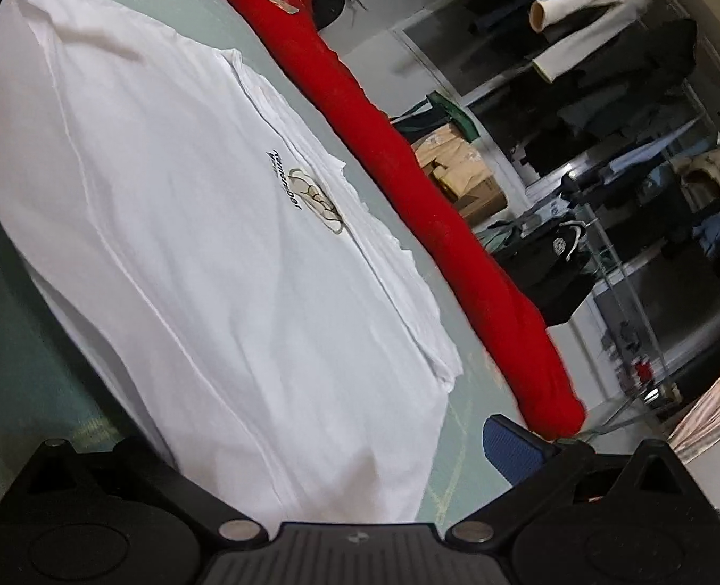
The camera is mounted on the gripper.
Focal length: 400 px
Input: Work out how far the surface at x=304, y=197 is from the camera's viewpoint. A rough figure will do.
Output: 13 inches.
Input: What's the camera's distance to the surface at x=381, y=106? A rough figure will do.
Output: The depth is 99 inches.
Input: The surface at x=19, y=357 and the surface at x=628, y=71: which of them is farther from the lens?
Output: The farther one is the surface at x=628, y=71.
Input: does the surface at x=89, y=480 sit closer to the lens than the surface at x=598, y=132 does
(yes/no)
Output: yes
